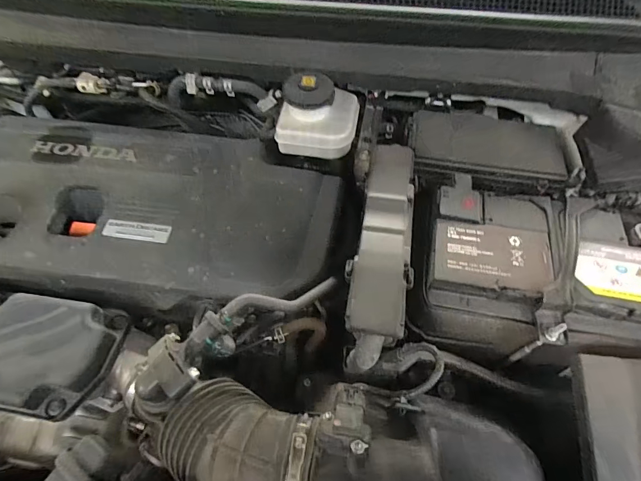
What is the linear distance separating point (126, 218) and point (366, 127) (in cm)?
38.9

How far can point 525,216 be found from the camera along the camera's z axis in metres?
0.443

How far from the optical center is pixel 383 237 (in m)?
0.405

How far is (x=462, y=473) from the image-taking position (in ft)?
1.016

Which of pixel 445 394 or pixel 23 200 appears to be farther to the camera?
pixel 23 200

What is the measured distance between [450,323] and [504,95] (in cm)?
35.2

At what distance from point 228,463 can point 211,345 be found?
0.113 meters

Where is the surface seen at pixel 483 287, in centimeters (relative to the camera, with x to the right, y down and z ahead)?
(17.5, 5.0, 39.6)

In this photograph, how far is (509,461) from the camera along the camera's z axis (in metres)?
0.333

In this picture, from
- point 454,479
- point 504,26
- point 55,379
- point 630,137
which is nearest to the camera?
point 454,479

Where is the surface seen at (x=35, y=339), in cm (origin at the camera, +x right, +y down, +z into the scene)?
(-31.3, 10.8, 41.8)

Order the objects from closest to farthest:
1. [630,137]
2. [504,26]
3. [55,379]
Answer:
[55,379] < [630,137] < [504,26]

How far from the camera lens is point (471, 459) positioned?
0.321 metres

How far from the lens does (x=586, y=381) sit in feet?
1.139

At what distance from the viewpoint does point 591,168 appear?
1.606ft

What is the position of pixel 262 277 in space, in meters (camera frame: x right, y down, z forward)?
(-0.071, 0.045, 0.461)

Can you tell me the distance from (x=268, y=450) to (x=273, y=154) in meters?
0.409

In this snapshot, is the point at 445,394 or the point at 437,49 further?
the point at 437,49

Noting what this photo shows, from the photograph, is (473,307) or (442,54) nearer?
(473,307)

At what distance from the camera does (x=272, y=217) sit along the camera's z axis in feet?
1.612

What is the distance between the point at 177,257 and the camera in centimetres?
47.1

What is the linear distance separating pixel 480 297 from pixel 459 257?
48 millimetres

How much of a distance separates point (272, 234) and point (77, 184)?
0.301 m
